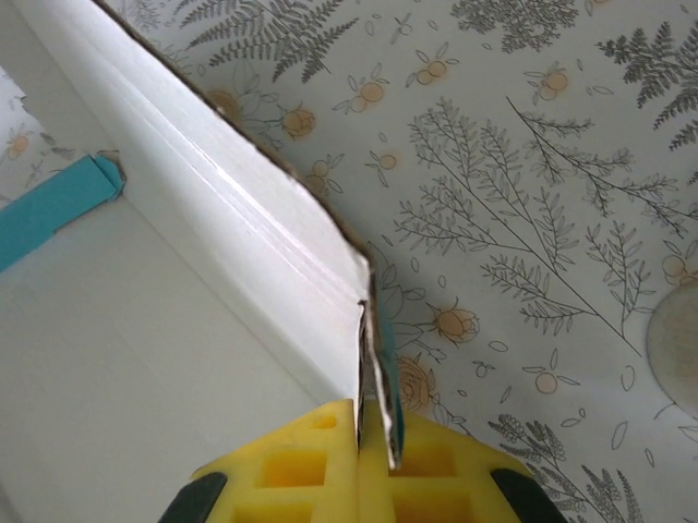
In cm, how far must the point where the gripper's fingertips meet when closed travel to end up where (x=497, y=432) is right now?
12.5

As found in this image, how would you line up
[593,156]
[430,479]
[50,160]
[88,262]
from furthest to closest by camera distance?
[50,160]
[88,262]
[593,156]
[430,479]

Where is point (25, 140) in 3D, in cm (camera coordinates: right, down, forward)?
(-21.9, -8.1, 28.3)

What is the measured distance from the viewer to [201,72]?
263 mm

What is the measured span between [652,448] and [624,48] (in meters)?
0.190

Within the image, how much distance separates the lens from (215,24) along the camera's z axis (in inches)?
10.54

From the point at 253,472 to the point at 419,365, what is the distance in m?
0.149

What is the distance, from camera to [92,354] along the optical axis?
8.76 inches

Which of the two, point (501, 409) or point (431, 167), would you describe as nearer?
point (501, 409)

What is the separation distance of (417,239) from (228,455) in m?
0.163

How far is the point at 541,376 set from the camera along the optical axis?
19.2cm

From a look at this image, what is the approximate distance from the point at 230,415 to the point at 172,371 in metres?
0.038

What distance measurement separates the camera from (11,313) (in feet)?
0.767

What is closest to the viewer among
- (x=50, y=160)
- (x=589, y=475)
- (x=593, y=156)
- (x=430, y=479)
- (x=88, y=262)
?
(x=430, y=479)

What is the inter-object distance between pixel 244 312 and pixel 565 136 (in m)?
0.183

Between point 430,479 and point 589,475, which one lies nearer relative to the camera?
point 430,479

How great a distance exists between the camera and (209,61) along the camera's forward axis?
263 millimetres

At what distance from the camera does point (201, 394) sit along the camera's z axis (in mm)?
211

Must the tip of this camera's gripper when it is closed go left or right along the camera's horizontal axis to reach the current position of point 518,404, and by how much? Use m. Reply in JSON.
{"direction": "right", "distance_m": 0.074}

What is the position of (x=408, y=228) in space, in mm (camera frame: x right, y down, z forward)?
(29, -17, 217)

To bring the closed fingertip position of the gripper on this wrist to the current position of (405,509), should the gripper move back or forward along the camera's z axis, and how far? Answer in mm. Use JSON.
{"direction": "back", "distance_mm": 35}

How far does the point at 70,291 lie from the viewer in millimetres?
234

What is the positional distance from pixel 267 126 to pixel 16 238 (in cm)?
15.3

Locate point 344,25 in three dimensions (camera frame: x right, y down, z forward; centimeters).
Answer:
(-0.5, -13.8, 24.8)

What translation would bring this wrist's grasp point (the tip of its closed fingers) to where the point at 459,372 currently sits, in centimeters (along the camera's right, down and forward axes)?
(4.9, 1.7, 10.6)

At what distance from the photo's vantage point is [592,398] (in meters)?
0.186

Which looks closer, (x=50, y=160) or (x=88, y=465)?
(x=88, y=465)
